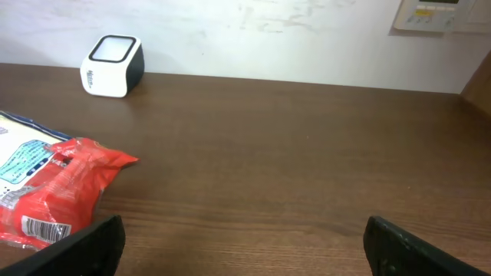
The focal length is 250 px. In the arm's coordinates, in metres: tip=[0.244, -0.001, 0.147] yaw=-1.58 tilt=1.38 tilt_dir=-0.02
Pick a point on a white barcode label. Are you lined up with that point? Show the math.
White barcode label: at (50, 232)
Where the gripper would land if it went straight down: below the picture
Error right in the picture ≈ -0.169 m
Error up in the picture ≈ 0.074 m
Picture right, in the arm's axes = (cos(yaw), sin(yaw)) = (cos(-1.58), sin(-1.58)) = (-0.009, -1.000)
Picture up, in the arm's axes = (-sin(yaw), cos(yaw)) = (1.000, -0.009)
Move = error right × picture right + error up × picture up = -0.169 × (-0.009, -1.000) + 0.074 × (1.000, -0.009) = (0.076, 0.168) m
New position = tip + move = (0.244, -0.001) + (0.076, 0.168) = (0.320, 0.167) m
Distance to move = √(0.076² + 0.168²) = 0.184 m
Lined up (within 0.02 m)? 0.184 ≥ 0.02, so no
